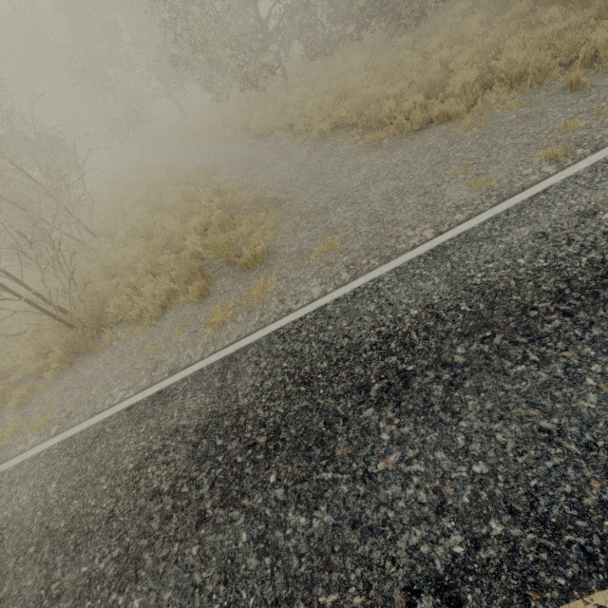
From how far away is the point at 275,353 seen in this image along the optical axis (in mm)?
4281

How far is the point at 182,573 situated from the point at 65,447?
11.1 ft

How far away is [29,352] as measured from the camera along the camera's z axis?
7.25 meters

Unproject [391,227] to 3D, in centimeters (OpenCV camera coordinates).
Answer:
(154, -134, 532)

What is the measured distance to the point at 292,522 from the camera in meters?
2.76

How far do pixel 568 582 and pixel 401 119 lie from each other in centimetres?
897

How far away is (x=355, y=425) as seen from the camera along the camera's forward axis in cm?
310

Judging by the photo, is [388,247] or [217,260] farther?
[217,260]

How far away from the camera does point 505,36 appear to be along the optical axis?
24.4 ft

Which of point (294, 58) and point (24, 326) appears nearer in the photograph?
point (24, 326)

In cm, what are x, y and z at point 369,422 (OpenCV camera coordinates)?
(65, 119, 306)

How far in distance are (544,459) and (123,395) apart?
19.3 ft

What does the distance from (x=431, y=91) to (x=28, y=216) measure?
9.91 meters

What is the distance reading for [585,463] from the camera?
7.23ft

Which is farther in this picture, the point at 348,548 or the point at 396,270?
the point at 396,270

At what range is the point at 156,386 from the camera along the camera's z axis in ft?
16.3

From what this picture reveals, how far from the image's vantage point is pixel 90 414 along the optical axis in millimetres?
5383

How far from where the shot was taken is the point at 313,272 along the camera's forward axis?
544 centimetres

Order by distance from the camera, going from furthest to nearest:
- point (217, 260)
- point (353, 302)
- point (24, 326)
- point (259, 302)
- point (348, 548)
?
1. point (24, 326)
2. point (217, 260)
3. point (259, 302)
4. point (353, 302)
5. point (348, 548)

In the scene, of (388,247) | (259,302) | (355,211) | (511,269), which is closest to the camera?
(511,269)

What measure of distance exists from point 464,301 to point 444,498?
6.77 feet

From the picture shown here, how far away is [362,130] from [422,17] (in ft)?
27.0
